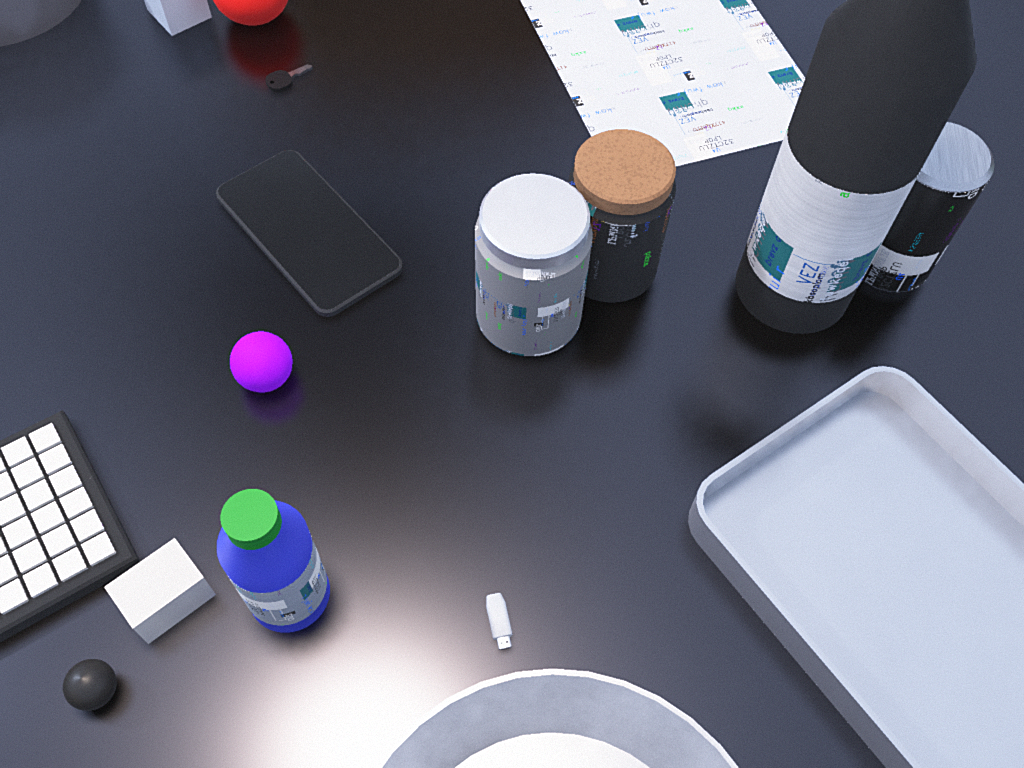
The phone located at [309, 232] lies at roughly 78cm from the camera.
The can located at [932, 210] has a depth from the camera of 68cm.
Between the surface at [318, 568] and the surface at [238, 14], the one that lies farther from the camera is the surface at [238, 14].
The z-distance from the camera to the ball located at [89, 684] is 57cm.
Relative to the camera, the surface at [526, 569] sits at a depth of 64cm.
